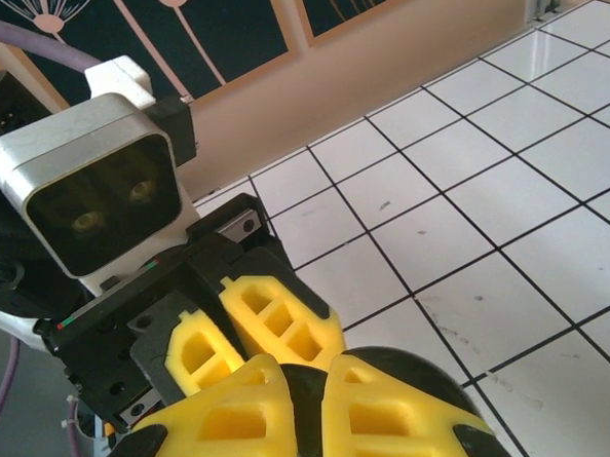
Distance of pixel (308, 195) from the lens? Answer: About 555 mm
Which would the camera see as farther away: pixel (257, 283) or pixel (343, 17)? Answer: Pixel (343, 17)
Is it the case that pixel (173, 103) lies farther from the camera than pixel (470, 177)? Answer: No
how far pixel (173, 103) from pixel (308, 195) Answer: About 429 mm
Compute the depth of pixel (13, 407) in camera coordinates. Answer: About 477 mm
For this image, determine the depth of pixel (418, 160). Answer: About 532 mm
